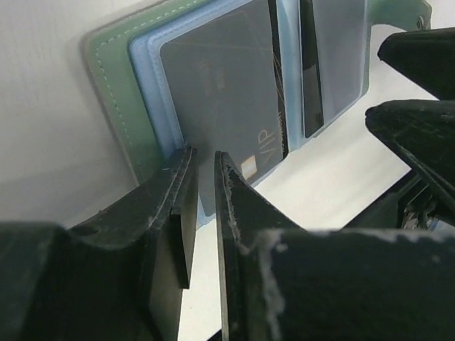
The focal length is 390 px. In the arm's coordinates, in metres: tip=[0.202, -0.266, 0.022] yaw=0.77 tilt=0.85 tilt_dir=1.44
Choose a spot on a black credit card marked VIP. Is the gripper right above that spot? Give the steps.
Black credit card marked VIP: pixel (228, 89)
Where the gripper would land: (196, 150)
Gap right in the image ~ 0.017 m
Gap up in the image ~ 0.021 m
Image right, in the arm's axes = (cos(yaw), sin(yaw)) = (cos(0.77), sin(0.77)) = (0.718, 0.696)
Image up, in the arm's axes = (-sin(yaw), cos(yaw)) = (-0.696, 0.718)
Move = gap right * image right + gap up * image up = 0.017 * (0.718, 0.696) + 0.021 * (-0.696, 0.718) = (-0.002, 0.027) m
Target = tip + move = (0.202, -0.266) + (-0.002, 0.027) = (0.200, -0.239) m
Length of the move = sqrt((-0.002)**2 + 0.027**2) = 0.027 m
Lined up (within 0.02 m)? 0.027 >= 0.02, so no
